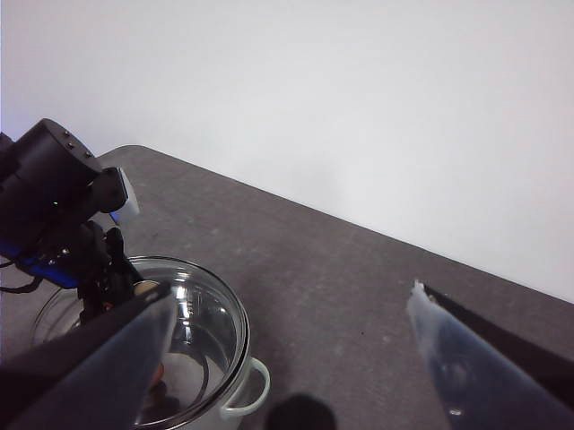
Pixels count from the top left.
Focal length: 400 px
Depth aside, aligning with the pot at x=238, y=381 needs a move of 62 mm left and 268 mm down.
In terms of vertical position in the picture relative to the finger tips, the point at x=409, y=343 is further down.
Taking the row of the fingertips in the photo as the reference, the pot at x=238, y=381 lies below it.
